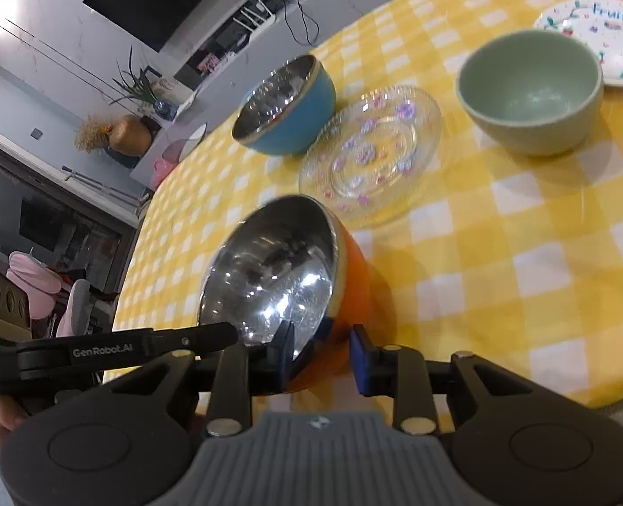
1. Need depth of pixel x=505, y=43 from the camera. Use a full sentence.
The distance between the camera and pixel x=505, y=43 comes out to 162 mm.
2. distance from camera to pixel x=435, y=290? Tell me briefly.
The range from the camera to pixel x=435, y=290 is 190 mm.
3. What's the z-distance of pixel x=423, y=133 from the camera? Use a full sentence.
The estimated depth of pixel x=423, y=133 from the camera is 240 mm.
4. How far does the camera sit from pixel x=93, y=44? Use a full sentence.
The distance between the camera and pixel x=93, y=44 comes out to 1535 mm.
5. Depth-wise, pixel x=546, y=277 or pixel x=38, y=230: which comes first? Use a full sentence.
Between pixel x=546, y=277 and pixel x=38, y=230, the one that comes first in depth is pixel x=546, y=277.
